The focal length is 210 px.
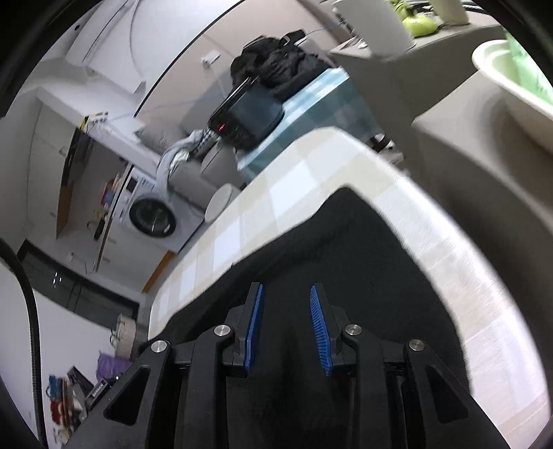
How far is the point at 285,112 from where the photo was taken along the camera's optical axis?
0.82m

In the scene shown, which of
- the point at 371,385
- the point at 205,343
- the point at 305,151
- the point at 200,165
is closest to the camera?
the point at 371,385

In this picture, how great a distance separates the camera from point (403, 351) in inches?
2.57

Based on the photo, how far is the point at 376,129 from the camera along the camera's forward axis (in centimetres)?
76.9

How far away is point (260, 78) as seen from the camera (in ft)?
2.99

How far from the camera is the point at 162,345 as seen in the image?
6.6 centimetres

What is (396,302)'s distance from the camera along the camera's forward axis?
0.14 metres

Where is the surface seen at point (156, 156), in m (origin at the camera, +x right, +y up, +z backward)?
(-1.261, 0.809, -1.703)

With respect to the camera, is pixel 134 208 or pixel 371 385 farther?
pixel 134 208

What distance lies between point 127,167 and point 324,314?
2290mm

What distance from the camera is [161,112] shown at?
1.88m

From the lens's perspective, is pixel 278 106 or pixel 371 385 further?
pixel 278 106

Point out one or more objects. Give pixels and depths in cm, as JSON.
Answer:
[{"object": "black garment", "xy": [363, 262], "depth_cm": 17.9}, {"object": "checked tablecloth", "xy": [290, 186], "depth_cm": 32.0}]

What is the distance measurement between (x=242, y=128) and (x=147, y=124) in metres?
1.60

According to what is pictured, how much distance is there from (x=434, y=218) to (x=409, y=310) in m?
0.08

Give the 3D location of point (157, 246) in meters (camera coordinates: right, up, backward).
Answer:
(-1.618, -0.093, -2.370)

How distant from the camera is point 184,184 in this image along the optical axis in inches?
61.37

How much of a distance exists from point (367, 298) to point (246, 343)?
0.389ft
